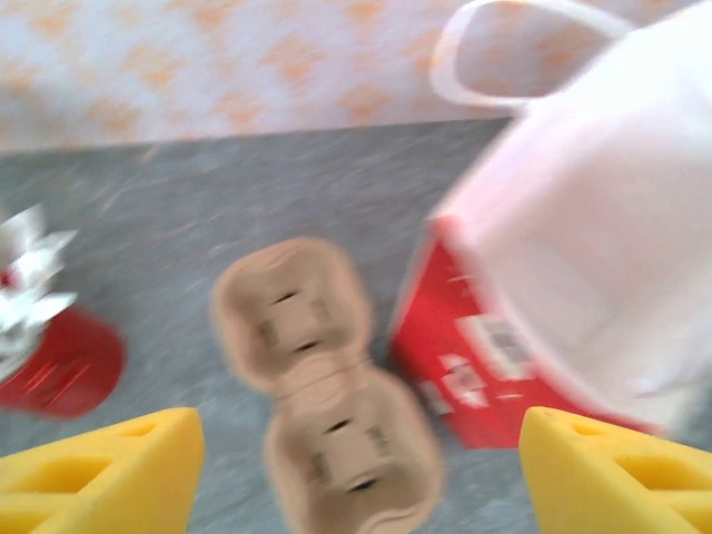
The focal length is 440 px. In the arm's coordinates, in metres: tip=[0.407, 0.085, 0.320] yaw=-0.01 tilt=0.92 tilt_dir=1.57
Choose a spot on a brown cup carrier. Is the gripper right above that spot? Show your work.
Brown cup carrier: at (354, 462)
Spot straight below the gripper: (365, 465)
Gap right in the image: about -0.008 m
Gap up in the image: about 0.002 m
Image right, in the arm's axes = (cos(yaw), sin(yaw)) = (cos(-0.01), sin(-0.01)) = (1.000, -0.010)
Image up, in the arm's axes = (-sin(yaw), cos(yaw)) = (0.010, 1.000)
Move = gap right * image right + gap up * image up = -0.008 * (1.000, -0.010) + 0.002 * (0.010, 1.000) = (-0.008, 0.002) m
Goal = tip + move = (0.407, 0.085) + (-0.008, 0.002) = (0.399, 0.087) m
Distance to move = sqrt((-0.008)^2 + 0.002^2) = 0.008 m
Lined up (within 0.02 m)? 0.008 < 0.02, so yes
